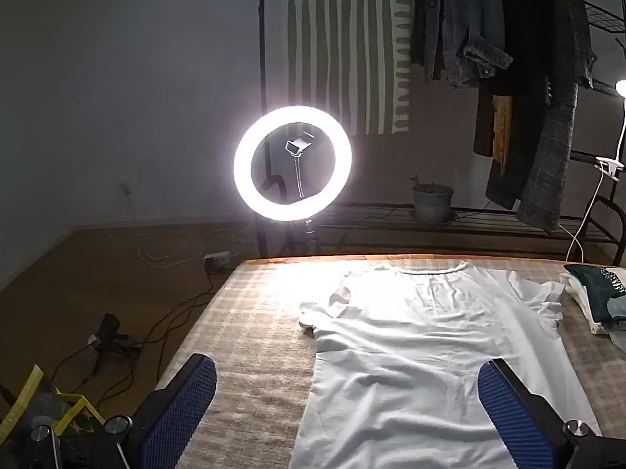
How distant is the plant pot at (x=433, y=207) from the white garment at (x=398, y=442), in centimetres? 89.4 centimetres
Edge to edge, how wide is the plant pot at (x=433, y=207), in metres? 0.133 metres
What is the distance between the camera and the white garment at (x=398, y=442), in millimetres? 332 millimetres
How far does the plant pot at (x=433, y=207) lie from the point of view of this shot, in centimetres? 107.7 centimetres
